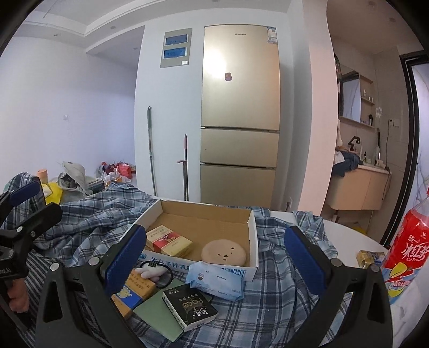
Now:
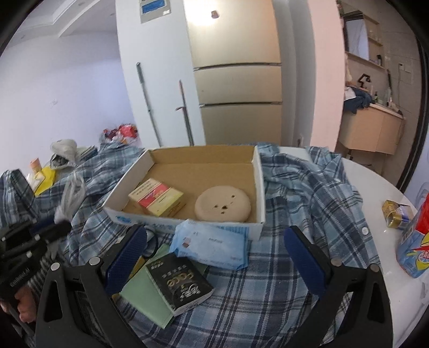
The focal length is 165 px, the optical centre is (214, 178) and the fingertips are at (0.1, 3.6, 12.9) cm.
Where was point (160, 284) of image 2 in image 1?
[175, 305]
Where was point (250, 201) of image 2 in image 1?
[245, 253]
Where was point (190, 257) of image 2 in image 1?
[201, 288]
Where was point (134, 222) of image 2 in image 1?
[150, 258]
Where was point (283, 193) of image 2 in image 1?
[272, 248]
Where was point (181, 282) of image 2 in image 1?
[194, 305]
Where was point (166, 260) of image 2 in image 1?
[181, 289]
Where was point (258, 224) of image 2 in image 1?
[252, 267]
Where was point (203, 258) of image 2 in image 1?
[213, 289]
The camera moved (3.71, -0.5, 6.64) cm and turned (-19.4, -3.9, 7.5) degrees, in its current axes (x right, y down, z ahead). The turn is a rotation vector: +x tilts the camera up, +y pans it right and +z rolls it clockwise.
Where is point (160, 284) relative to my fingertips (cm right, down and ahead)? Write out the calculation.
Same point in image 1: (175, 305)
Lens distortion: too large to triangulate
Depth by eye ≈ 13.2 cm
Right of the camera ≈ -5.3 cm
Down from the camera ≈ 10.4 cm
Offset = (right, down, depth) - fingertips = (-5.3, 10.4, 13.2) - (0.1, 3.6, 12.9) = (-5.4, 6.8, 0.3) cm
Would closing now pinch that exact spot? no
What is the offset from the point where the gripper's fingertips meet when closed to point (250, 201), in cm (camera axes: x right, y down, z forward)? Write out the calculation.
Same point in image 1: (245, 253)
Lens distortion: too large to triangulate
Depth by eye ≈ 23.6 cm
Right of the camera ≈ 5.3 cm
Down from the camera ≈ 3.4 cm
Offset = (right, down, depth) - fingertips = (5.3, 3.4, 23.6) - (0.1, 3.6, 12.9) = (5.2, -0.2, 10.7) cm
Would closing now pinch that exact spot? no
